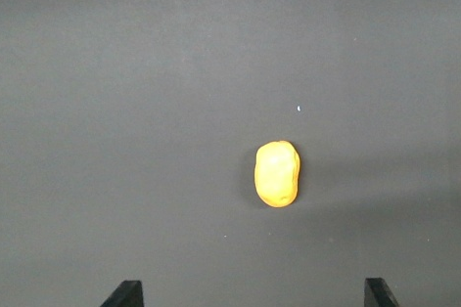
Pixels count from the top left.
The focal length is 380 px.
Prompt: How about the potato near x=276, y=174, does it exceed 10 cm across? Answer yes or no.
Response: no

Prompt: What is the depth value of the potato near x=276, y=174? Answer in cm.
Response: 50.1 cm or so.

